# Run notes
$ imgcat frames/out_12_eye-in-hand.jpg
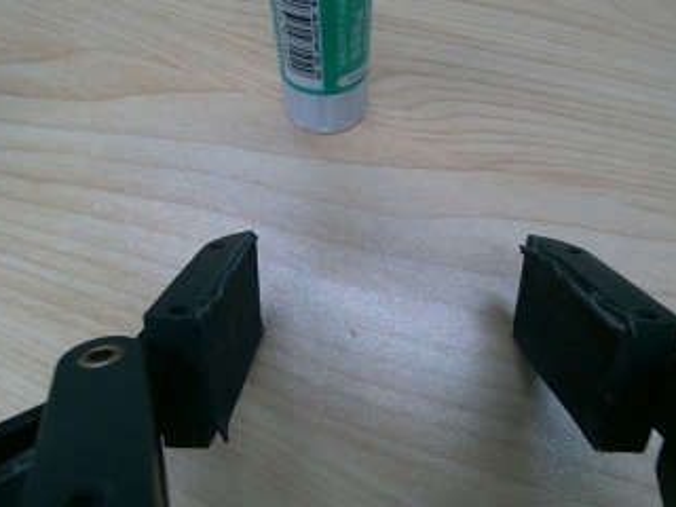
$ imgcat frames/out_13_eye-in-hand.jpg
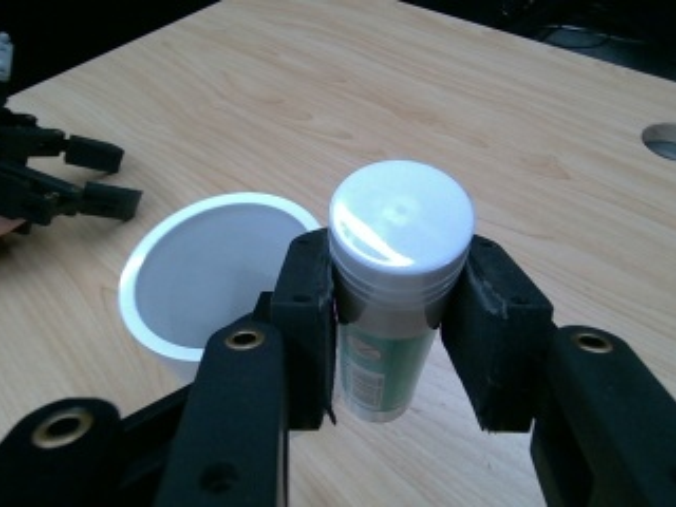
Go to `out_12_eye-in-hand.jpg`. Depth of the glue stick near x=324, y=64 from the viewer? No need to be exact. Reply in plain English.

I'd say 5 inches.

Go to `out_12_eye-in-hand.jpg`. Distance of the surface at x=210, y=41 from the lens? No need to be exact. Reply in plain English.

It's roughly 6 inches from the lens.

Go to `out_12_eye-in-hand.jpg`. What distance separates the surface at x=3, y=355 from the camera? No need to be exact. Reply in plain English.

I'd estimate 4 inches.

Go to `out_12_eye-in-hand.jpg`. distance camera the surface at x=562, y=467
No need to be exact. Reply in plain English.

About 4 inches.

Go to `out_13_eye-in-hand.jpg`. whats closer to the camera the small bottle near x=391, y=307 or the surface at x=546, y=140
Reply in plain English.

The small bottle near x=391, y=307 is closer.

